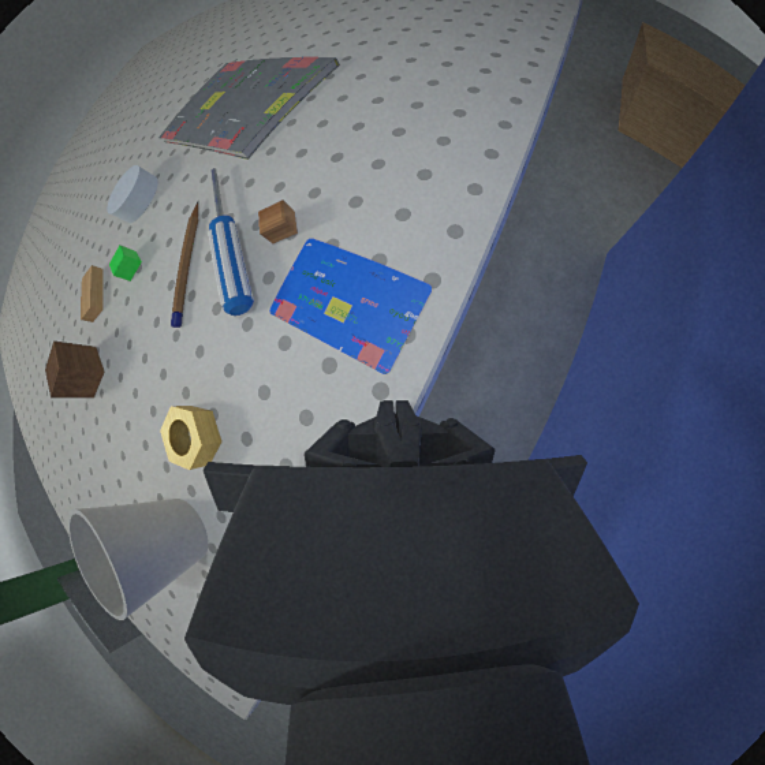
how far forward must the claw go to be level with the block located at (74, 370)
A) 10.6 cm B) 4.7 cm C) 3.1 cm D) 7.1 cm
D)
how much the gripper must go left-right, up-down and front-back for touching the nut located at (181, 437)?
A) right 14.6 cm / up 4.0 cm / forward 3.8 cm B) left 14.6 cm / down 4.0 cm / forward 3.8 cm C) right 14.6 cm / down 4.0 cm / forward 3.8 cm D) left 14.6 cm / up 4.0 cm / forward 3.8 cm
B)
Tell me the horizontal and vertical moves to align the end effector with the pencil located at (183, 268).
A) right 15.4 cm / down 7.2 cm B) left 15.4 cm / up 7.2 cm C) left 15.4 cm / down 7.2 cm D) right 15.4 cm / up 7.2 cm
B)
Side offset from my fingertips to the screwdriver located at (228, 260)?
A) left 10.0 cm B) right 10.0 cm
A)
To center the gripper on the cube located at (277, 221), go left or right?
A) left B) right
A)
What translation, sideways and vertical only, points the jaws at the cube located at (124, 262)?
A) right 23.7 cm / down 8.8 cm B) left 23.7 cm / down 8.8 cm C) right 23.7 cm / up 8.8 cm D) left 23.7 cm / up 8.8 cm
D)
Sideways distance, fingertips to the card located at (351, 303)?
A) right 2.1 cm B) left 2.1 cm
B)
